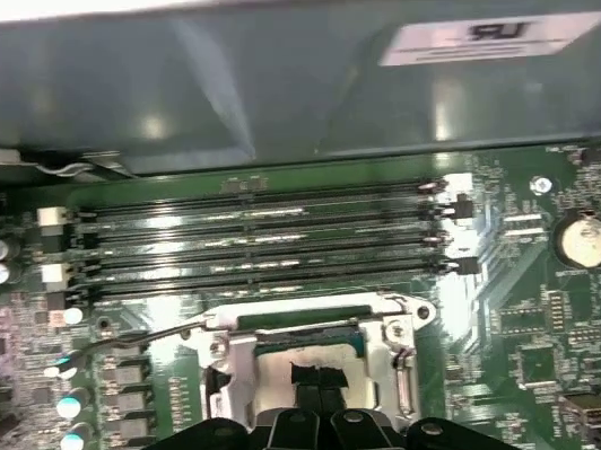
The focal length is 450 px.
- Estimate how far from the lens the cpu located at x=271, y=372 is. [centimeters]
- 17.2 cm
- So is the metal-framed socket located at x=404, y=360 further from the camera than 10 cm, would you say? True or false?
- true
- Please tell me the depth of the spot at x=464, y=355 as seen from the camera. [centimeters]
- 18.3 cm
